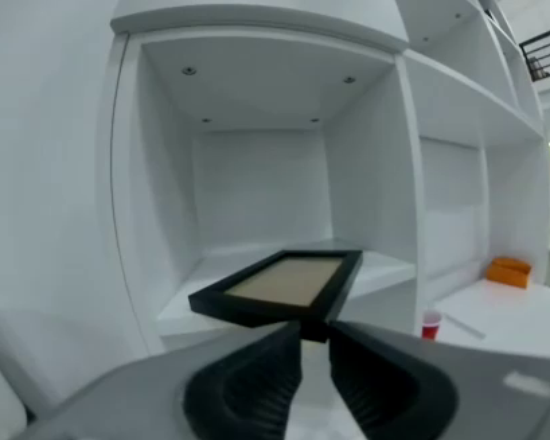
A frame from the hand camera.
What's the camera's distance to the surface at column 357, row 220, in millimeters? 307 millimeters.
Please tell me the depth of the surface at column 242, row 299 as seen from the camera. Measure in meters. 0.146 meters.
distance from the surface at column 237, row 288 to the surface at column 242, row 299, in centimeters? 2.0 centimeters.
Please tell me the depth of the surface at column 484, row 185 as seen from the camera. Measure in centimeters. 52.7 centimeters.
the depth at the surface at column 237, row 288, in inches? 6.5 inches.
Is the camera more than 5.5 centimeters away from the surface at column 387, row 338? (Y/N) Y.
